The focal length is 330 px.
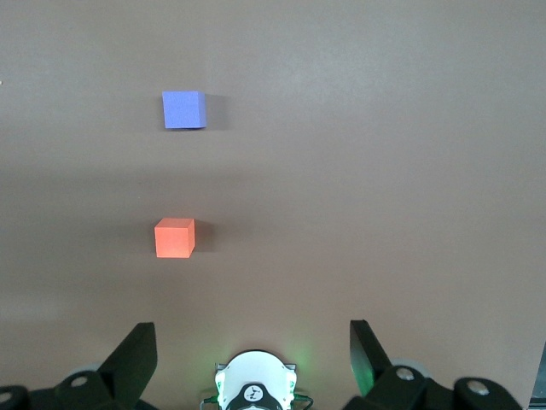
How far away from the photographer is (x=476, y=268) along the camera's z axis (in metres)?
0.710

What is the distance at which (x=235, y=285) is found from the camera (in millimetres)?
715

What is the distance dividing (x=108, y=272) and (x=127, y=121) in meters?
0.320

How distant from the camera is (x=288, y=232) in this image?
0.683 m

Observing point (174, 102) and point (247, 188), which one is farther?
point (247, 188)

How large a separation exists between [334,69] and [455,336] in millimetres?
651

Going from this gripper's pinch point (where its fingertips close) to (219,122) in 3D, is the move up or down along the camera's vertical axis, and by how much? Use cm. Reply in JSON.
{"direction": "up", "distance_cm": 21.7}

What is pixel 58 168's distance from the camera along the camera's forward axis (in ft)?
2.101

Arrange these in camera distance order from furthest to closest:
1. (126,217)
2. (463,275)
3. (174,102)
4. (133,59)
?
(463,275) → (126,217) → (133,59) → (174,102)

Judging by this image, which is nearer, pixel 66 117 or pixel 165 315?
pixel 66 117

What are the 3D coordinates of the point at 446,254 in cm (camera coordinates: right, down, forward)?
(36.6, 10.4, 70.1)

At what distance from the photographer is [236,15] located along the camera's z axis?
1.879 feet

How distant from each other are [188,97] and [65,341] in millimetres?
625

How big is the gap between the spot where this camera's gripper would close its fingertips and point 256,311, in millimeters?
594

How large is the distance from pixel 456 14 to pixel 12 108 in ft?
2.708

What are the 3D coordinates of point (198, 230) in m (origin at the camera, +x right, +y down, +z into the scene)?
(-0.158, 0.049, 0.679)

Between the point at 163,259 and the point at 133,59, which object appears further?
the point at 163,259

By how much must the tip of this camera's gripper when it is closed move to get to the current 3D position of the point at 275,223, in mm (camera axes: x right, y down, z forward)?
(12, -25, 514)

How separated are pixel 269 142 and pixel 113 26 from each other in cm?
33.9

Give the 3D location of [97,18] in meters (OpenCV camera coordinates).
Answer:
(-0.310, -0.328, 0.571)

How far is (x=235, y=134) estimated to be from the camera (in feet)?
2.060

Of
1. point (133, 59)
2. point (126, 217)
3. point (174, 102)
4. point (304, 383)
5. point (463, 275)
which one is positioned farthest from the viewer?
point (304, 383)

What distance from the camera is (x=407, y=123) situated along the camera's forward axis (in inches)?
24.68

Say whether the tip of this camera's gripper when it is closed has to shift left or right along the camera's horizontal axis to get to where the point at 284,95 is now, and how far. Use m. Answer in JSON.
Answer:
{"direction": "right", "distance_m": 0.028}

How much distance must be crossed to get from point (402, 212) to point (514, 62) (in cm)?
33.7

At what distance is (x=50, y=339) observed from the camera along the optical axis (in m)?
0.745

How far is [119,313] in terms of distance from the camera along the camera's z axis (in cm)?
73.0
